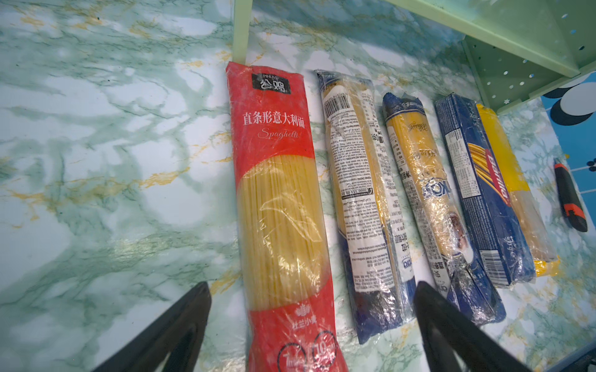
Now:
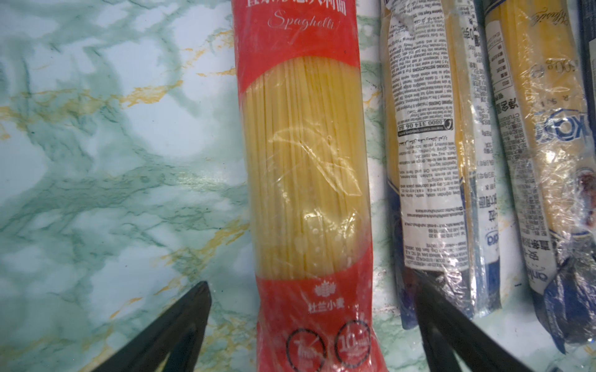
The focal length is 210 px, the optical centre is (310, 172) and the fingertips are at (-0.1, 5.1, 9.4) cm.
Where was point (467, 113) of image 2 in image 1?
[380, 183]
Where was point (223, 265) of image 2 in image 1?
[218, 311]
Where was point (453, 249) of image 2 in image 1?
[383, 273]
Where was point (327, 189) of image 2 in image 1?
[299, 239]
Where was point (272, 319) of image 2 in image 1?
[265, 342]
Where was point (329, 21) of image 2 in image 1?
[295, 133]
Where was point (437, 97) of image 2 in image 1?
[361, 175]
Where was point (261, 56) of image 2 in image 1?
[253, 155]
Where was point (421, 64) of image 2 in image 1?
[350, 156]
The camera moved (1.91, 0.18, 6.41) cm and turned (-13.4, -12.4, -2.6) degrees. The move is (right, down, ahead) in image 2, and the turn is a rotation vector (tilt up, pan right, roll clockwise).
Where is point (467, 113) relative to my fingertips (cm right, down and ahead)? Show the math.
Match in image 1: (380, 183)
Lens distortion: small
With the camera's turn undone = (380, 183) rotated by (13.4, 12.4, 2.6) degrees = (438, 137)
Parallax in x = 438 - 467 = -29 px
Pixels from centre = 438 - 310 = 128 px
Depth = (focal length * move right - pixels from centre * move ahead) / parallax = (210 * 1.91 - 128 * 6.41) / (-29) = (401.1 - 820.48) / (-29) = -419.38 / (-29) = 14.5 cm
Right of the camera ~ 10.9 cm
Down from the camera ~ -3.8 cm
From the fingertips = (right, down, depth) - fingertips = (10.9, -3.8, 14.5) - (-0.1, 5.1, 9.4) = (11.0, -8.9, 5.1) cm
Between the fingers? no
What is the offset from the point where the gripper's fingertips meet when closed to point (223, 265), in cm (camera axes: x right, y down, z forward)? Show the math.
Match in image 1: (218, 311)
Lens distortion: small
With the camera's turn undone = (218, 311) rotated by (13.4, 12.4, 2.6) degrees = (271, 240)
Parallax in x = 271 - 223 = 48 px
Pixels from centre = 271 - 310 = -39 px
Depth = (focal length * move right - pixels from centre * move ahead) / parallax = (210 * 1.91 - (-39) * 6.41) / 48 = (401.1 - (-249.99)) / 48 = 651.09 / 48 = 13.6 cm
Right of the camera ~ -5.7 cm
Down from the camera ~ 5.7 cm
From the fingertips = (right, down, depth) - fingertips = (-5.7, 5.7, 13.6) - (-0.1, 5.1, 9.4) = (-5.6, 0.6, 4.2) cm
Between the fingers? no
